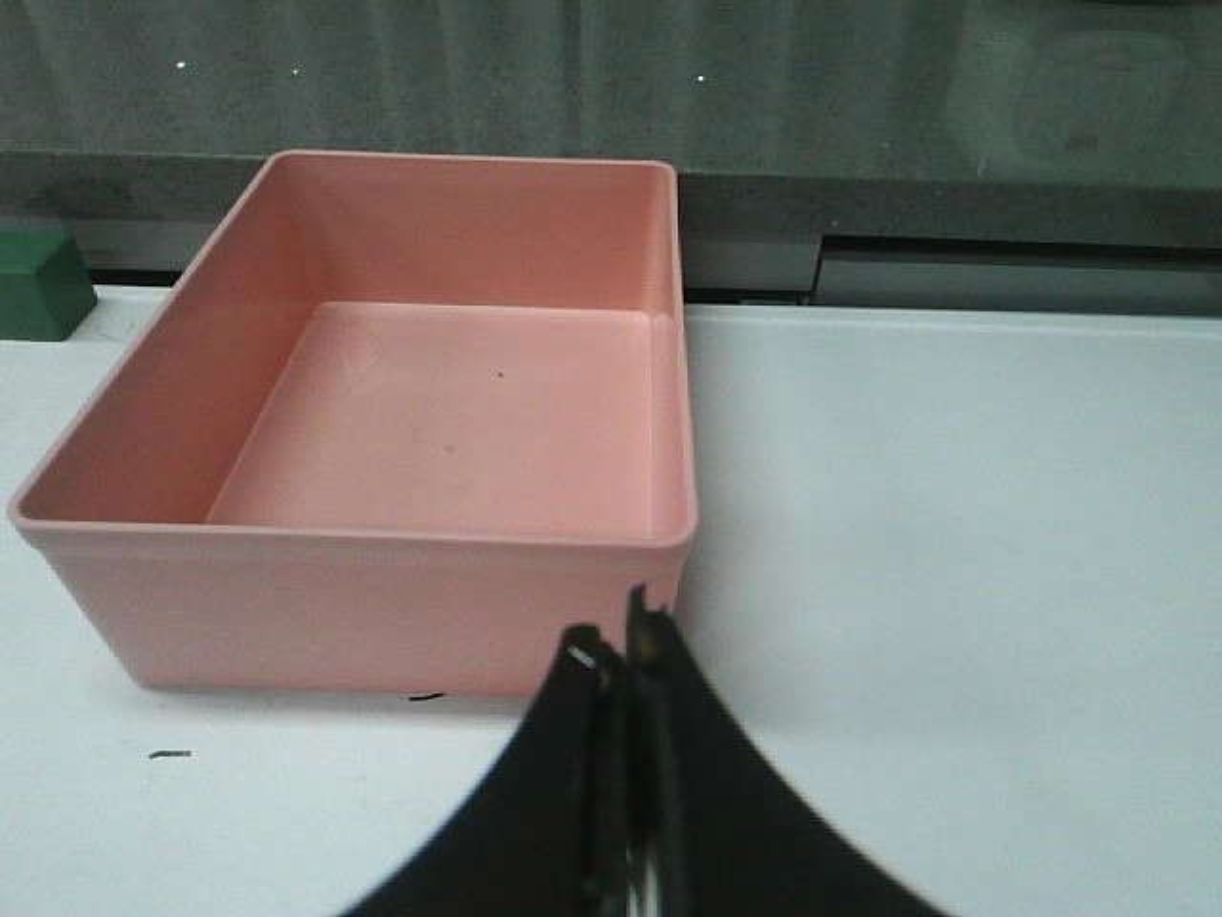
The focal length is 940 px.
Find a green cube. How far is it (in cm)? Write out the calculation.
Position in the image: (48, 295)
Edges: (48, 232), (48, 339)
Size in the image = 339 - 232 = 107 px
Real size ≈ 6.5 cm
Distance = focal length · real size / size in the image = 940 · 6.5 / 107 = 57.1 cm
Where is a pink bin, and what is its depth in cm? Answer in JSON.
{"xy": [388, 449], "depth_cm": 50.1}
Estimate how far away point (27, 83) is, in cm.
65.9
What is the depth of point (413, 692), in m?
0.38
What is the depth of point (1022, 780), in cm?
36.3
